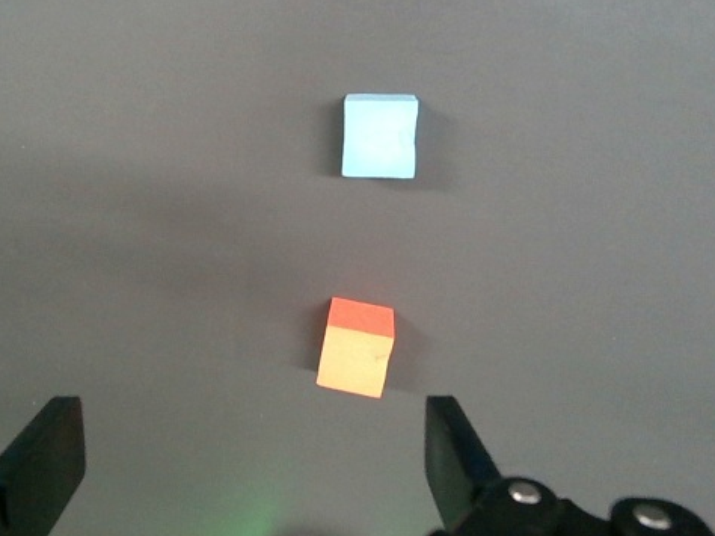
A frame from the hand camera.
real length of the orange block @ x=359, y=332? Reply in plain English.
It's 82 mm long.
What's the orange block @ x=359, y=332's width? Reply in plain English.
Just about 58 mm.
